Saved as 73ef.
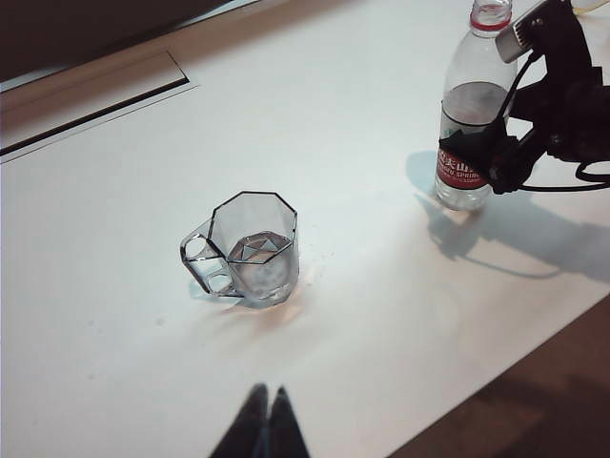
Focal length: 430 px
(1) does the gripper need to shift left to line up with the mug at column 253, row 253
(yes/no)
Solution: yes
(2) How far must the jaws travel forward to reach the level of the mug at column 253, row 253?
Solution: About 33.5cm.
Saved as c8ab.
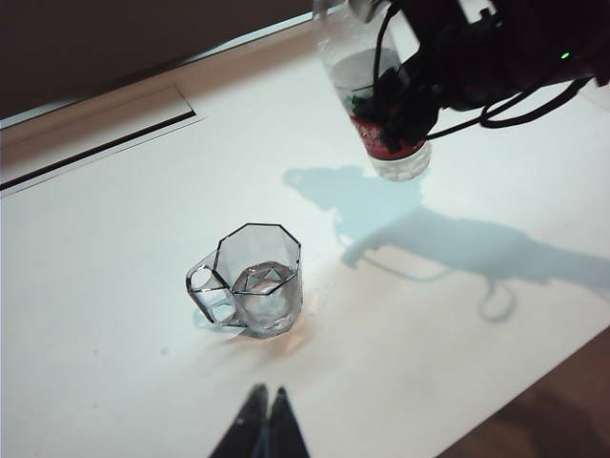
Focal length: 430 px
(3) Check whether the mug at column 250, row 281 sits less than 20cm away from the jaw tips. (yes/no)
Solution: no
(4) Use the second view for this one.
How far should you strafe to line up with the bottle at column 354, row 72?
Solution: It comes to 4.1cm right.
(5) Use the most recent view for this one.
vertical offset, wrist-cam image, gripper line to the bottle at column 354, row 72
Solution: 2.0cm up in the wrist view.
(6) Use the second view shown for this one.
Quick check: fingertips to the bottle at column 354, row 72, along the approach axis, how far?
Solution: Approximately 30.9cm.
